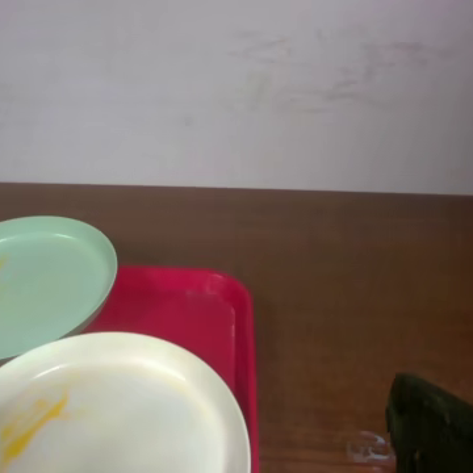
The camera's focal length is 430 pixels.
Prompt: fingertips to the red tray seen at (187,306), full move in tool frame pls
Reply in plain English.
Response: Shift 0.3 centimetres right, 15.1 centimetres down and 25.6 centimetres forward.

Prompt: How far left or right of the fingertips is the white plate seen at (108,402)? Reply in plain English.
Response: Approximately 5.1 centimetres left.

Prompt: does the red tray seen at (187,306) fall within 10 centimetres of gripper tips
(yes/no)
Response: no

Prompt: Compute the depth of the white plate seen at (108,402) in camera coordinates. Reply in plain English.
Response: 29.3 centimetres or so.

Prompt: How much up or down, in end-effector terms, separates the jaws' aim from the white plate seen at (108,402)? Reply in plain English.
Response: It's 15.6 centimetres down.

